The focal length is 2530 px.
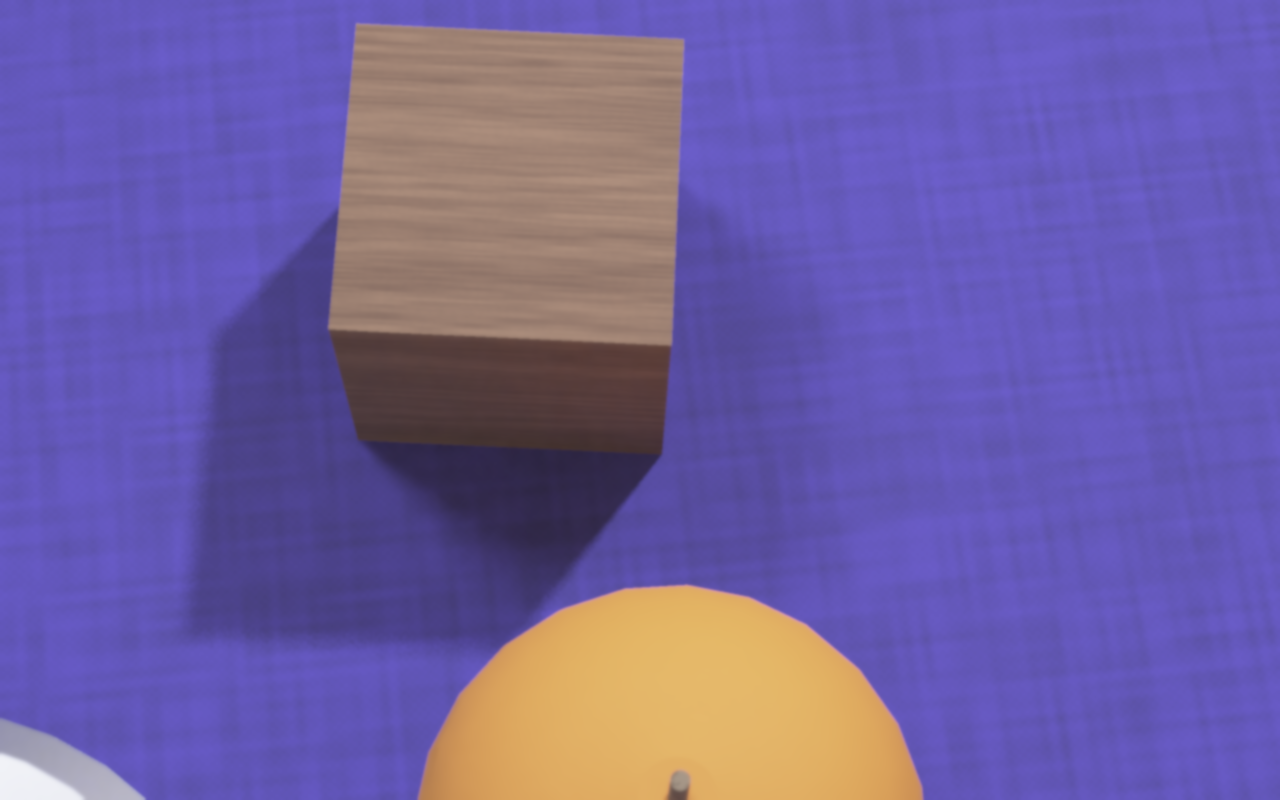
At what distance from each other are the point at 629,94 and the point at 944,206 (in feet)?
0.229

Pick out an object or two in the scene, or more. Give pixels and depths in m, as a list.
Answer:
- block (508, 238): 0.352 m

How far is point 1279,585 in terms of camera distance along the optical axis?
386 mm

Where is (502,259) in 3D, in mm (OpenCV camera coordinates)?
(-19, -19, 350)

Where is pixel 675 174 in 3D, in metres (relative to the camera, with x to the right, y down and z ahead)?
(0.005, -0.032, 0.355)

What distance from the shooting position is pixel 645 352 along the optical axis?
350 mm

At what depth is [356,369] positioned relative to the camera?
14.21 inches

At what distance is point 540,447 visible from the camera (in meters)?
0.390

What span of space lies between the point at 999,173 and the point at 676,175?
0.246 ft

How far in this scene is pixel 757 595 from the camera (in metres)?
0.384

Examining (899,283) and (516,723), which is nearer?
(516,723)

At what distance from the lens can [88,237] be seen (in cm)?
40.1

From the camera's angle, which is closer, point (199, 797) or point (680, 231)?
point (199, 797)

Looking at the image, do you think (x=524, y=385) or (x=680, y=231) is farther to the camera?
(x=680, y=231)

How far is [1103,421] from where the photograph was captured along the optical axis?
1.293ft

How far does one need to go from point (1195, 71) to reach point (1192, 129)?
1.1 cm

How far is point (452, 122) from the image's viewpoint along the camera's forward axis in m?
0.357

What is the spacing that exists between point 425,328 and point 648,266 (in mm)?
32
